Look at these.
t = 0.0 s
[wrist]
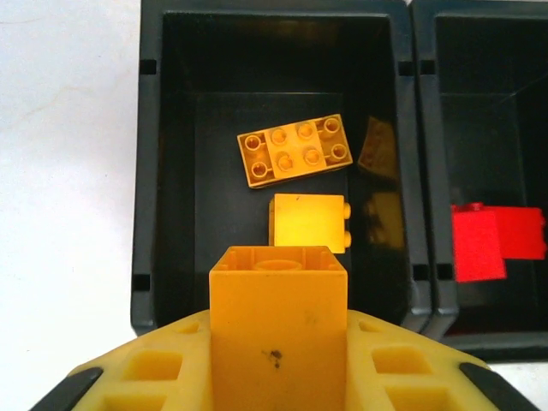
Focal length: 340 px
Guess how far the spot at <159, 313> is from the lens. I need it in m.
Estimated at 0.138 m.
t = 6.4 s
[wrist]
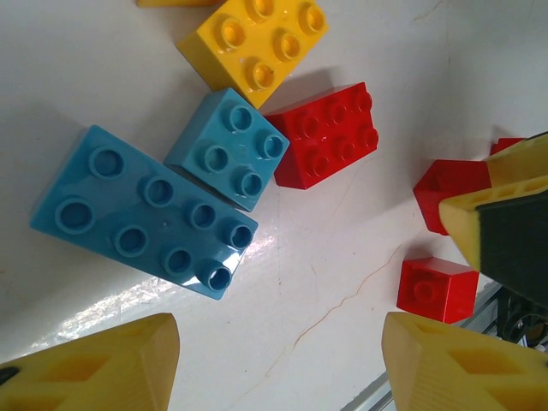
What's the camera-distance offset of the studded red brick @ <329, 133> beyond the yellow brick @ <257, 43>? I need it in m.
About 0.025 m further away.
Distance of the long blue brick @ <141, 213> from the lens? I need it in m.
Its depth is about 0.099 m.
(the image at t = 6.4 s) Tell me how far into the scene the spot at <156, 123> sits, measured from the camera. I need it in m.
It's 0.117 m away.
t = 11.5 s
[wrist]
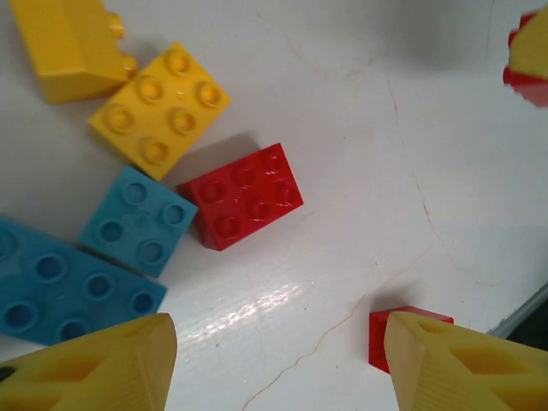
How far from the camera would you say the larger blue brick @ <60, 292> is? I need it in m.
It's roughly 0.110 m from the lens.
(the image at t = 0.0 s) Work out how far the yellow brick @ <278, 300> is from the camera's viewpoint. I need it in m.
I'd say 0.073 m.
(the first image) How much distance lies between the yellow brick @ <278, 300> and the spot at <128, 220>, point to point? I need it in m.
I get 0.166 m.
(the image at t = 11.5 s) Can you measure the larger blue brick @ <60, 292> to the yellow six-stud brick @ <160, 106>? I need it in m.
Around 0.074 m.
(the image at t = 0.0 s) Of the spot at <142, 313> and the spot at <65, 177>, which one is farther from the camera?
My answer is the spot at <65, 177>.
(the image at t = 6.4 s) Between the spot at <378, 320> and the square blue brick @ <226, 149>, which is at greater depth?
The spot at <378, 320> sits farther back.
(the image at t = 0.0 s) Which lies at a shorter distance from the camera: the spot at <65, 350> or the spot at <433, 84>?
The spot at <433, 84> is in front.
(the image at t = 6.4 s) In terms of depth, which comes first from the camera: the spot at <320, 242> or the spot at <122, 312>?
Pretty sure it's the spot at <122, 312>.
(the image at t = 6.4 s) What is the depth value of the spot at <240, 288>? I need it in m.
The depth is 0.147 m.
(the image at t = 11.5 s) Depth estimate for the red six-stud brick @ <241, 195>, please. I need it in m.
It's roughly 0.145 m from the lens.
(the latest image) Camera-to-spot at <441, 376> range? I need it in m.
0.064 m from the camera.
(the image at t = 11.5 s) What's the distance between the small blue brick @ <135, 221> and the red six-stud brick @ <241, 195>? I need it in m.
About 0.044 m, straight-line.
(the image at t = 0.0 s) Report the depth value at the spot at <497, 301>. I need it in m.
Its depth is about 0.215 m.
